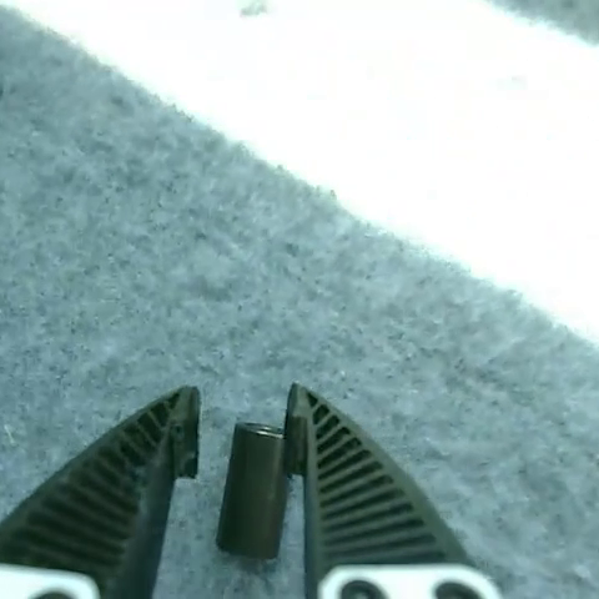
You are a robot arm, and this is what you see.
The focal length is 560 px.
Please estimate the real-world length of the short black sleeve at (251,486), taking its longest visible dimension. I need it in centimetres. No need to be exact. 4 centimetres
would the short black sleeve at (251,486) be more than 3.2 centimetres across No
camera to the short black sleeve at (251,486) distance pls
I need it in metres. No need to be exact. 0.15 metres
